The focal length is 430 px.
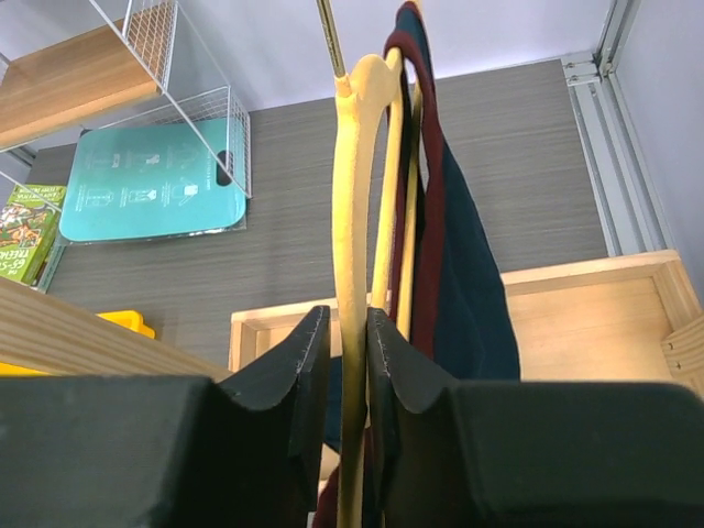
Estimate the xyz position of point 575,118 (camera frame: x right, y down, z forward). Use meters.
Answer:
(0.347, -0.226, 0.665)

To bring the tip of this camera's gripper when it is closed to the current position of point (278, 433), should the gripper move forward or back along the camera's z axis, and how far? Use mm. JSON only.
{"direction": "back", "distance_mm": 97}

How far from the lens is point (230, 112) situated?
790 mm

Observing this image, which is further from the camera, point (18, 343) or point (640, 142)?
point (640, 142)

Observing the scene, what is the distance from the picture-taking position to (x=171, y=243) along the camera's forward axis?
75.7 centimetres

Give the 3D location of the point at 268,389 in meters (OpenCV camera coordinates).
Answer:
(-0.015, 0.022, 0.076)

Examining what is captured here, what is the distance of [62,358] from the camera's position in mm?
295

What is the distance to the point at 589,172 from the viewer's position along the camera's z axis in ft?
2.05

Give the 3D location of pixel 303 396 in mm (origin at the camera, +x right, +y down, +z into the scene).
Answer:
(-9, 24, 77)

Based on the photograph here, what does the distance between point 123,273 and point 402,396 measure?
800mm

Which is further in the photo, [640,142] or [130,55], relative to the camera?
[640,142]

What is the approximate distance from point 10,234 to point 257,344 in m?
0.56

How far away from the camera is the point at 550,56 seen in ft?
2.39

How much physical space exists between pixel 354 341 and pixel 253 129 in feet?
2.57

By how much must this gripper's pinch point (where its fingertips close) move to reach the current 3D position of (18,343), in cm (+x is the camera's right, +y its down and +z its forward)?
(-20.7, 3.2, 11.7)

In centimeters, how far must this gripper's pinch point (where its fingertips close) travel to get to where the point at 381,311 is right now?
1.6

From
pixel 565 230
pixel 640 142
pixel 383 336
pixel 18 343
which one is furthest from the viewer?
pixel 640 142

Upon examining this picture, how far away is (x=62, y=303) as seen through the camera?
0.30 m

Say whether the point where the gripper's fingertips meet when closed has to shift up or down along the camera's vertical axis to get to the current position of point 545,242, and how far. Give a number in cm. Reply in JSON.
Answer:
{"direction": "up", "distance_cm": 4.7}

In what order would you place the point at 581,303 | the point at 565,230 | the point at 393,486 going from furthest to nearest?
1. the point at 565,230
2. the point at 581,303
3. the point at 393,486

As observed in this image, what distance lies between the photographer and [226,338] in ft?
2.15

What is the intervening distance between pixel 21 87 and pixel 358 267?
0.75m

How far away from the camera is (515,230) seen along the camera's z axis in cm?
61.3

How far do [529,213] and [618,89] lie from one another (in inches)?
11.07

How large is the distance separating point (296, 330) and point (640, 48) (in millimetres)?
748

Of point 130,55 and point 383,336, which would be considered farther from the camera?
point 130,55

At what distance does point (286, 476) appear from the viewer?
0.06 meters
